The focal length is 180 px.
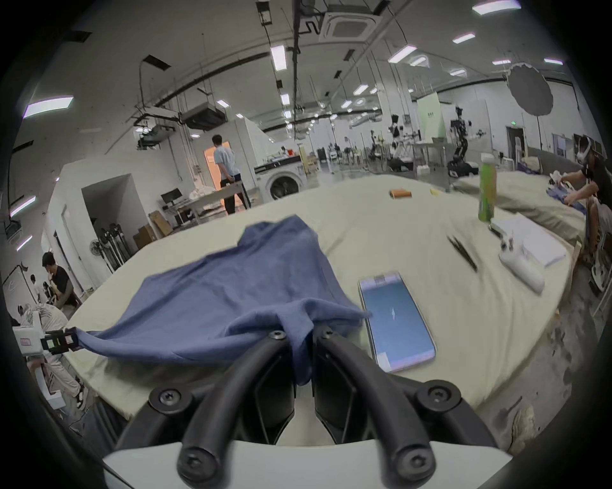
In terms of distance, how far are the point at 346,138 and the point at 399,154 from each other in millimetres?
4035

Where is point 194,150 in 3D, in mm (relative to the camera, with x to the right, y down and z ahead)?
(-4505, -3835, 5800)

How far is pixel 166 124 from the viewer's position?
4.19 meters

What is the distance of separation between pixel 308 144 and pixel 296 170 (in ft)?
21.05

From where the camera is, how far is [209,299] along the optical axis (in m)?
0.35

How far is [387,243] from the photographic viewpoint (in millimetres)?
372

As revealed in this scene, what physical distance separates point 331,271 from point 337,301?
72mm

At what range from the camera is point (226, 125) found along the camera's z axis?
5596 mm

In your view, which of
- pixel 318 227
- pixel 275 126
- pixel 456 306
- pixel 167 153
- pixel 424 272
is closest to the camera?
pixel 456 306

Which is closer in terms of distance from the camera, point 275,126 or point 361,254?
point 361,254

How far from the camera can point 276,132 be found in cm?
743.8

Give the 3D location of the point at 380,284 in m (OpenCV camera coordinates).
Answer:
(0.116, 0.063, 0.266)

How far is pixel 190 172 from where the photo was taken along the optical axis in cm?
554.6

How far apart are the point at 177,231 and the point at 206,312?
5.90 metres

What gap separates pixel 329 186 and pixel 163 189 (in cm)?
659.1

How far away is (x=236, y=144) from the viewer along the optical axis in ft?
19.59

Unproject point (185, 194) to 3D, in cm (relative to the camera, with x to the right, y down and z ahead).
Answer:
(-465.5, -192.4, 580.3)

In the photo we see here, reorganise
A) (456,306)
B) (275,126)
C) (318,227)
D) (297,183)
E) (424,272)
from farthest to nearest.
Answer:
(275,126), (297,183), (318,227), (424,272), (456,306)

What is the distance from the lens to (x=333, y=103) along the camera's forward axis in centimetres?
692.8

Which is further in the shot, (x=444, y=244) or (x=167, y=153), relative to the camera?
(x=167, y=153)

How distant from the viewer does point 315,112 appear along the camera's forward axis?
719.7 centimetres

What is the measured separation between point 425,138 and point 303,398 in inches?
243.14

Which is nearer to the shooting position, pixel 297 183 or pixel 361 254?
pixel 361 254
